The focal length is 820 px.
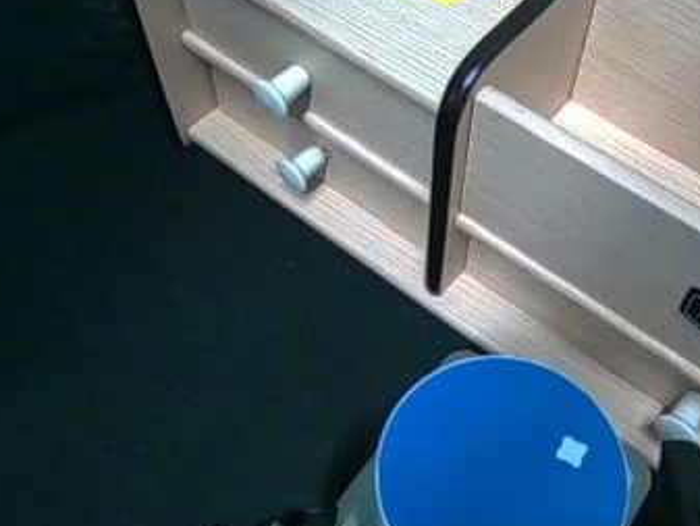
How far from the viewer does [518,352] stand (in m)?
0.242

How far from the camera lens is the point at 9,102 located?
30.8cm

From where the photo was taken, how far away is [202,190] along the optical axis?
0.926 ft

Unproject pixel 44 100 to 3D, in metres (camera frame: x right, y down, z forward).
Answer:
(-0.109, -0.059, 0.307)

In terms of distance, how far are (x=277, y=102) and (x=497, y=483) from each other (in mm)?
117

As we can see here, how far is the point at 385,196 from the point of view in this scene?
0.249m

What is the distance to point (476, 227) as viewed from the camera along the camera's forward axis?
21.7 centimetres

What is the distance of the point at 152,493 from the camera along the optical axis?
0.228 meters

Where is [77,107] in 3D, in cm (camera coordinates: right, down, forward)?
(-9.7, -5.7, 30.6)

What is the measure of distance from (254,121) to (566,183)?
0.427ft

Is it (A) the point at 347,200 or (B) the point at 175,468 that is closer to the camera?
(B) the point at 175,468

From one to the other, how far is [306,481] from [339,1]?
0.420 feet

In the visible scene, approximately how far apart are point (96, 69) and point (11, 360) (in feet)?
0.390

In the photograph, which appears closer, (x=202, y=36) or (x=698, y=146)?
(x=698, y=146)

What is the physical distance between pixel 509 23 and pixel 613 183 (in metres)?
0.046

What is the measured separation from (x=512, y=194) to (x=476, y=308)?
6.0 centimetres

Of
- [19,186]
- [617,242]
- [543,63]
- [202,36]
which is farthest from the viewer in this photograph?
[19,186]

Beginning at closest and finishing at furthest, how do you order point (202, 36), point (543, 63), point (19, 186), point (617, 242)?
point (617, 242)
point (543, 63)
point (202, 36)
point (19, 186)

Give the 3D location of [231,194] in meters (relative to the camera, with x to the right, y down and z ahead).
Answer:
(-0.039, -0.023, 0.281)

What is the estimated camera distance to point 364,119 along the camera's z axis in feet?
0.727

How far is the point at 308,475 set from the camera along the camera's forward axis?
22.8 cm

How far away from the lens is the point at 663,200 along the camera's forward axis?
165mm

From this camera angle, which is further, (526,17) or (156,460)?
(156,460)
